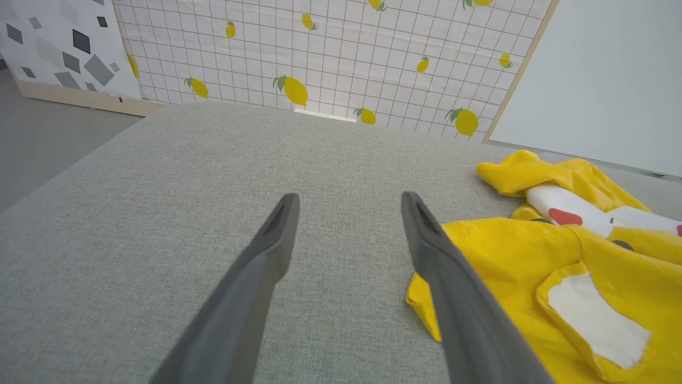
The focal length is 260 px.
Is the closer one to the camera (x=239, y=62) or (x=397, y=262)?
(x=397, y=262)

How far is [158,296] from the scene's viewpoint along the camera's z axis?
16.5cm

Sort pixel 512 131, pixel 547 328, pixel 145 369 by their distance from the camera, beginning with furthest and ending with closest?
pixel 512 131 > pixel 547 328 > pixel 145 369

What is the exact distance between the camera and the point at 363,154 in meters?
0.323

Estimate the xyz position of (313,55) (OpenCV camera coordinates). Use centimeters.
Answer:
(-8.2, -38.9, 80.0)

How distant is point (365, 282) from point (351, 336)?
1.50 inches

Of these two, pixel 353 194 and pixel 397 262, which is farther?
pixel 353 194

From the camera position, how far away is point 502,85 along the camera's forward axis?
0.797m

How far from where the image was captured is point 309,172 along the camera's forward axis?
0.924 feet

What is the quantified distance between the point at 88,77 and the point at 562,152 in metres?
1.871

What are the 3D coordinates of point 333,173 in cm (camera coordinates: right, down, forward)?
(-0.8, -1.0, 28.4)

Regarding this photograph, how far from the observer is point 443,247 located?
87 mm

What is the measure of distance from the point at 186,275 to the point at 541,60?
1.189 metres

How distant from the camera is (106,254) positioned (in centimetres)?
18.3

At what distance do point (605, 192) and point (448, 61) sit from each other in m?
0.619

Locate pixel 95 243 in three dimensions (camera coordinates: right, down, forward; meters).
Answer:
(-0.184, 0.046, 0.188)

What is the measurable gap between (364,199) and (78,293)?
223 mm

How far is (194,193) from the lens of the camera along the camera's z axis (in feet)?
0.787

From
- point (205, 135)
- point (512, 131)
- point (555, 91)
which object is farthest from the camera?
point (512, 131)

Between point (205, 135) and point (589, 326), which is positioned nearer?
point (589, 326)

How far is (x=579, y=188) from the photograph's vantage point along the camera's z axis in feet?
0.848

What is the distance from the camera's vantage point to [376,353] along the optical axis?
15.4 centimetres

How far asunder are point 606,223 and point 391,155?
0.700ft
